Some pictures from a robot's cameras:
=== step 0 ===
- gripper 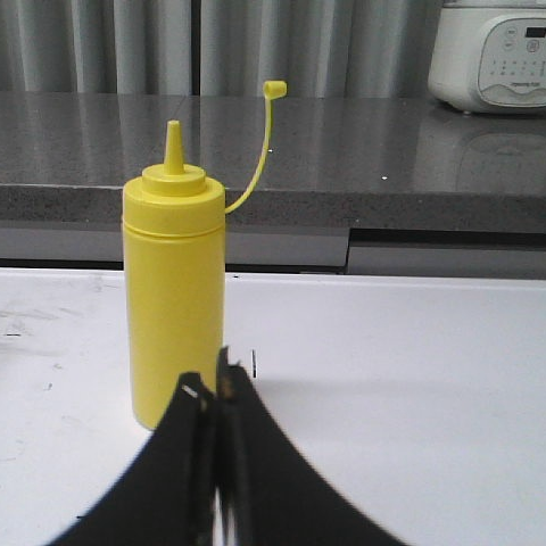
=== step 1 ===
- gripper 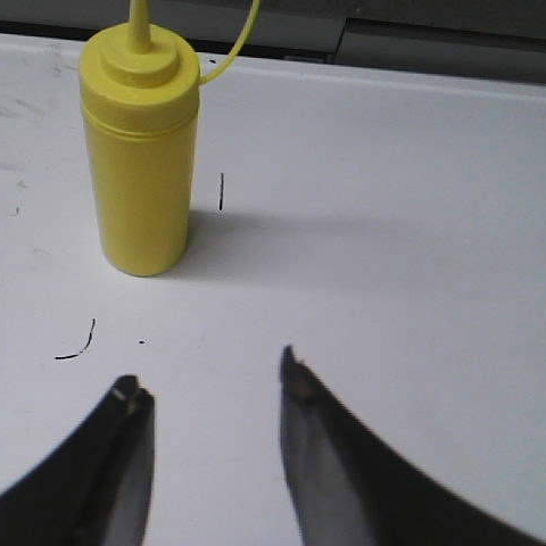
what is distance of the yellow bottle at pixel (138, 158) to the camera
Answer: Around 29.4 cm.
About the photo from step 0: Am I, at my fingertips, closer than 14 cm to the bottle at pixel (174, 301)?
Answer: nope
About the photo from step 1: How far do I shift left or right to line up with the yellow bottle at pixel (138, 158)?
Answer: I'd say 3.9 cm to the left.
